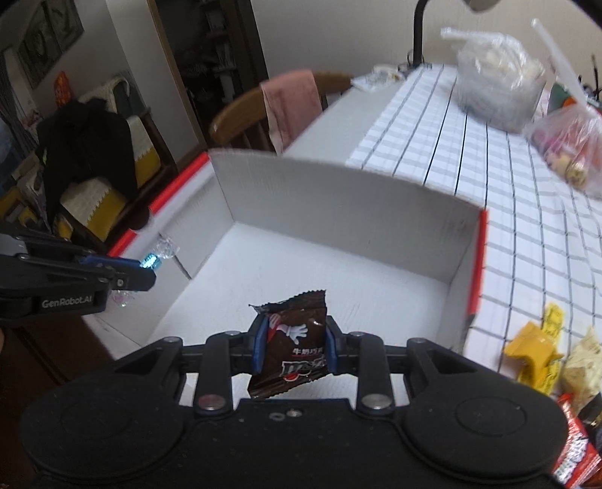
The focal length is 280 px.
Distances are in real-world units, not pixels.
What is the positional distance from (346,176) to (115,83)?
1815mm

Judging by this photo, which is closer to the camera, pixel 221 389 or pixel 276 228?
pixel 221 389

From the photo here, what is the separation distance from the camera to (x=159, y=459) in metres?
0.036

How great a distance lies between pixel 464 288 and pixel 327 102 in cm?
72.5

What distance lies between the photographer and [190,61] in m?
2.552

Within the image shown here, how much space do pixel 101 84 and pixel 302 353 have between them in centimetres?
215.5

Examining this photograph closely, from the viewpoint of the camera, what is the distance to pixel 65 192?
1.080 m

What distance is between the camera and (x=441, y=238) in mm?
218

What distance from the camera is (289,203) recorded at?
0.941 feet

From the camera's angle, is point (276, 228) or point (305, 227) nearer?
point (305, 227)

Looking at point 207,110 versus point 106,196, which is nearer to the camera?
point 106,196

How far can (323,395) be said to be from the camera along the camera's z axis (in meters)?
0.216

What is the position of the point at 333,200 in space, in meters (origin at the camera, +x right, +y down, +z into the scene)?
(0.034, -0.052, 0.255)

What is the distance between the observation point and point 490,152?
0.379m

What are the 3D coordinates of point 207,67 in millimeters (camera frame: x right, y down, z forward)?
(-1043, -2220, 2620)

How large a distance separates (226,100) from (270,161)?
10.244ft

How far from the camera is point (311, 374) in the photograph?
0.397ft

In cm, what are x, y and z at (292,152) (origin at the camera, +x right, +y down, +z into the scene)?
(-0.5, -17.4, 44.7)

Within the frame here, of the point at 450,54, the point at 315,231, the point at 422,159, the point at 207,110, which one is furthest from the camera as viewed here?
the point at 207,110

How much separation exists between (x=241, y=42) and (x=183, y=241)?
2.534m

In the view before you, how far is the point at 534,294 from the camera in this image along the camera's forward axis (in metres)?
0.224

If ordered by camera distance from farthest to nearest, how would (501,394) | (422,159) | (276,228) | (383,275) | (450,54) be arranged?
(450,54), (422,159), (276,228), (383,275), (501,394)

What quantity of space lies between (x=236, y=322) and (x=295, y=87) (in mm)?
623
